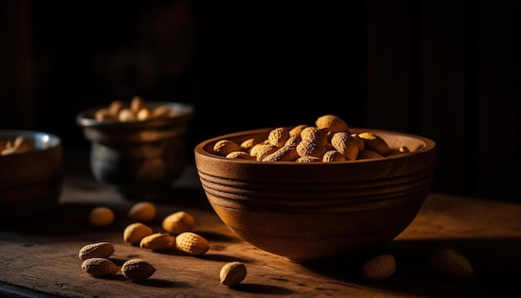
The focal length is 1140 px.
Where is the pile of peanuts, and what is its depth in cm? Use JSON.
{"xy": [310, 145], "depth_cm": 78.0}
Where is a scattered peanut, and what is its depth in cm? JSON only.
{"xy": [451, 263], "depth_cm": 76.8}
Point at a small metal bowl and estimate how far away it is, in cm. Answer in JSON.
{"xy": [138, 151], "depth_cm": 102.0}
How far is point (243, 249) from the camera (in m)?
0.857
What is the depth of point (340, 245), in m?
0.765
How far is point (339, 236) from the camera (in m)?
0.758
